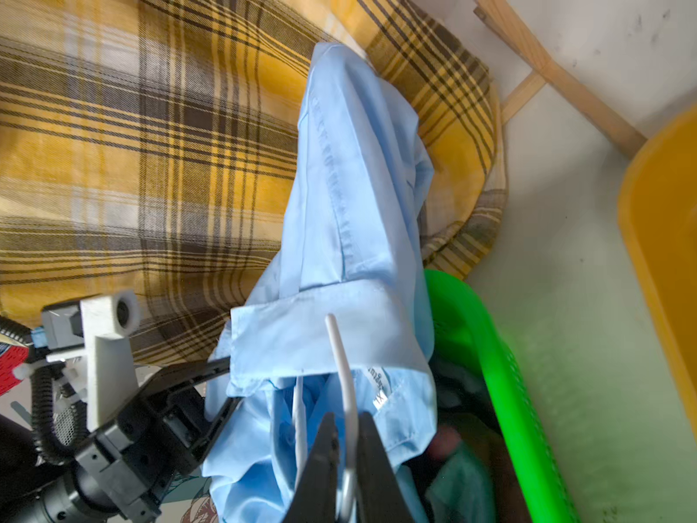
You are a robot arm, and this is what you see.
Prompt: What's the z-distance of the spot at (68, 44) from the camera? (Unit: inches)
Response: 8.4 in

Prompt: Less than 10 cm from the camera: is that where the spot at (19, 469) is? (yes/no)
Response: no

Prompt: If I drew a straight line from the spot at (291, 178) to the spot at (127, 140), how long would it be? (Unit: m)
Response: 0.141 m

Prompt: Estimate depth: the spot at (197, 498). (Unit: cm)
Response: 69.5 cm

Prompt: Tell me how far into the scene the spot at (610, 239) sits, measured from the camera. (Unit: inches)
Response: 8.4 in

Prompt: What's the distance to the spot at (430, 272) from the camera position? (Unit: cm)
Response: 21.8 cm

